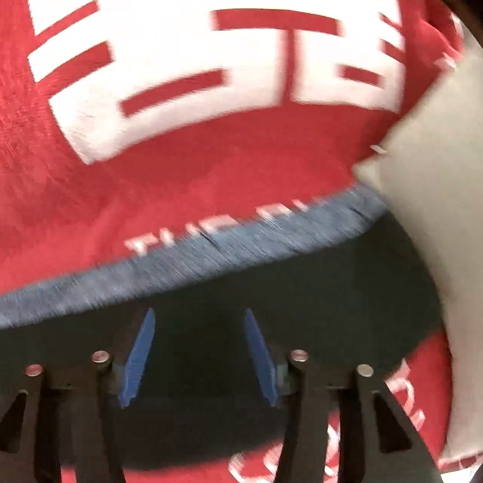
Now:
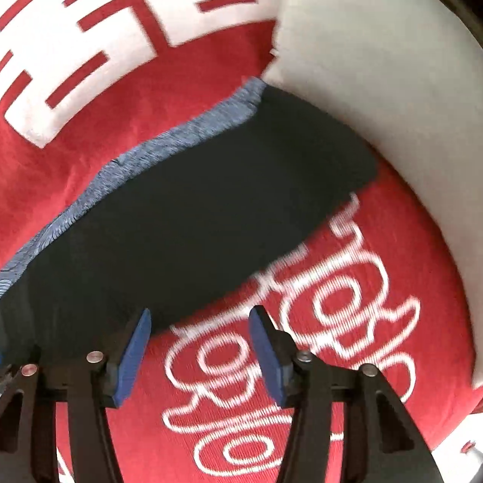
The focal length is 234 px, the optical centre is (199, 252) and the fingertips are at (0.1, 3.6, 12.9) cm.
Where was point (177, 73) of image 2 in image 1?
[284, 134]
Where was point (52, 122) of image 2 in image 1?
[116, 136]
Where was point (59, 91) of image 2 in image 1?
[144, 96]
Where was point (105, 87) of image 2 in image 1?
[201, 118]
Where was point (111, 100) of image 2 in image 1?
[199, 138]
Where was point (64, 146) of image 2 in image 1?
[117, 171]
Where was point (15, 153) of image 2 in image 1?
[48, 158]
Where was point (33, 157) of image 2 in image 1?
[70, 171]
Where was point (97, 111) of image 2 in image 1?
[177, 144]
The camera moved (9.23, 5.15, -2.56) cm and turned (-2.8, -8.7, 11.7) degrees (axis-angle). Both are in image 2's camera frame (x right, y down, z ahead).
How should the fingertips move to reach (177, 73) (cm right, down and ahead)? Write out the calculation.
Same point in image 1: (284, 134)
Lens distortion: too large to triangulate
Estimated depth ≈ 17.2 cm
Right of the camera ≈ -2.0 cm
Down from the camera ≈ -16.8 cm
Offset = (right, down, depth) - fingertips = (-2.0, -16.8, 17.2) - (0.1, 3.6, 12.9) = (-2.1, -20.4, 4.3) cm
Between the fingers? no
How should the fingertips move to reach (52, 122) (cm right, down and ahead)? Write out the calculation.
Same point in image 1: (116, 136)
Lens distortion: too large to triangulate
Estimated depth ≈ 17.3 cm
Right of the camera ≈ -14.6 cm
Down from the camera ≈ -13.0 cm
Offset = (right, down, depth) - fingertips = (-14.6, -13.0, 17.3) - (0.1, 3.6, 12.9) = (-14.7, -16.6, 4.4) cm
Between the fingers? no
